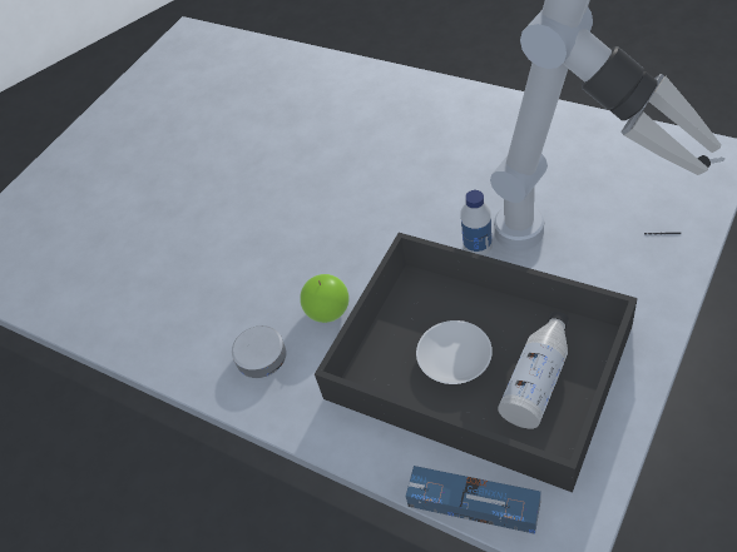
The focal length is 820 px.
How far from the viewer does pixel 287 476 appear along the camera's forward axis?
2.031 m

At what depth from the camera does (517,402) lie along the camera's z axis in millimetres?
1165

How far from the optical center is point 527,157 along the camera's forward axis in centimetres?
125.6

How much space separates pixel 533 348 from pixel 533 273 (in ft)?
0.437

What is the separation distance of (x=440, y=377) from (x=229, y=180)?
2.086 ft

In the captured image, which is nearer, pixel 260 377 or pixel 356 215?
pixel 260 377

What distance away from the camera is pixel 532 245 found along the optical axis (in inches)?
55.53

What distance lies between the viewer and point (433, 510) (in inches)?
45.07

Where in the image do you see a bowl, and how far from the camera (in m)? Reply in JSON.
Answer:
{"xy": [454, 352], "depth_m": 1.301}

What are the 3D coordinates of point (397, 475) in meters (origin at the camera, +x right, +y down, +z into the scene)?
(0.043, 0.290, 1.194)

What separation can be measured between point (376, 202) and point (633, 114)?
23.38 inches

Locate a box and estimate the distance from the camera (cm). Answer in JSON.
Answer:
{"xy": [474, 500], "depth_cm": 111.4}

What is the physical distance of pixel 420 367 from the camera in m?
1.273

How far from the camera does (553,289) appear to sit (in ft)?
4.252

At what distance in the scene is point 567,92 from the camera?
2.759m

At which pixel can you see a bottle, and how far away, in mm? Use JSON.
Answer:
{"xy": [476, 224], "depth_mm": 1358}

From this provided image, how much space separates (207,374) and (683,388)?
1.245 meters

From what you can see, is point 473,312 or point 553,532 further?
point 473,312

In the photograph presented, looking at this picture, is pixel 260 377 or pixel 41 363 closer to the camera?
pixel 260 377

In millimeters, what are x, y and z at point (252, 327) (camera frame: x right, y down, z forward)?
(-192, 85, 1358)
